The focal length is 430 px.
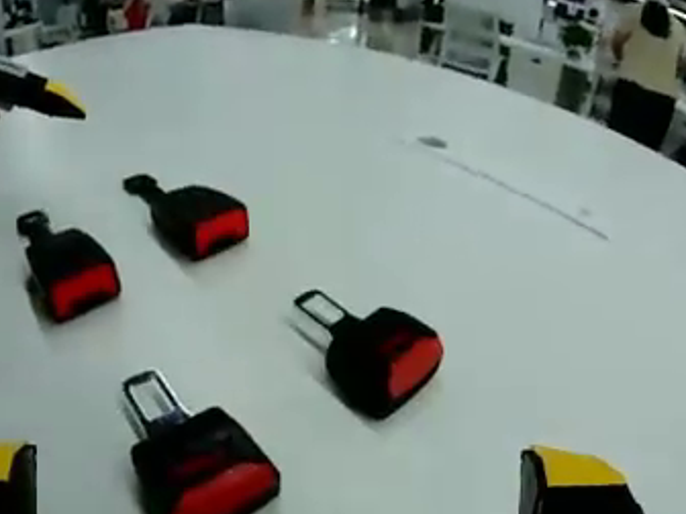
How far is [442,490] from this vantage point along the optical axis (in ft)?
0.585

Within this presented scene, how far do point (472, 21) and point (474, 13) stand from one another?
8.9 centimetres

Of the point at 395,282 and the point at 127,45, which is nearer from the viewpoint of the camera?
the point at 395,282

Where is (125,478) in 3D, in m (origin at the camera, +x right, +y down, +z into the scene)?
(-0.092, 0.101, 0.157)

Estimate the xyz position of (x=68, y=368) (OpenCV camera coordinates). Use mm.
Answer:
(-147, 63, 198)

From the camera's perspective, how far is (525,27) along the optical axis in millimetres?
4051

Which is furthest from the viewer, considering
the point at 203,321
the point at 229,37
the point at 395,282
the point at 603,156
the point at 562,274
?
the point at 229,37

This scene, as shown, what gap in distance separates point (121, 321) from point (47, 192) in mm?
212

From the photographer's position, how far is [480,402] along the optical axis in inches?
8.79

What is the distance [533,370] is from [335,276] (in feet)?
0.481

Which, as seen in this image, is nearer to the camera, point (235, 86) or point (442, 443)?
point (442, 443)

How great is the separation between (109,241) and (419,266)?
0.771ft

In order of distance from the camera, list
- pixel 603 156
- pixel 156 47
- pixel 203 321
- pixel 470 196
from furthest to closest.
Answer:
1. pixel 156 47
2. pixel 603 156
3. pixel 470 196
4. pixel 203 321

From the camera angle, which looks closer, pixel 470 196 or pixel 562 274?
pixel 562 274

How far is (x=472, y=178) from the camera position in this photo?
0.463 meters

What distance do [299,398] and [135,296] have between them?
0.126 metres

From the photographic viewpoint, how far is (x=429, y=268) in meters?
0.318

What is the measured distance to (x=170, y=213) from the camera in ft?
0.951

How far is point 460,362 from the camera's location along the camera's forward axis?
246 millimetres

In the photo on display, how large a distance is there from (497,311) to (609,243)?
0.210 m

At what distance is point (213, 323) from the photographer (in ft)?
0.805

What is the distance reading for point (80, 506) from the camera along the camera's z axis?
13.9cm

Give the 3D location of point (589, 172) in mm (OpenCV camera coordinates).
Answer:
(367, -118, 557)
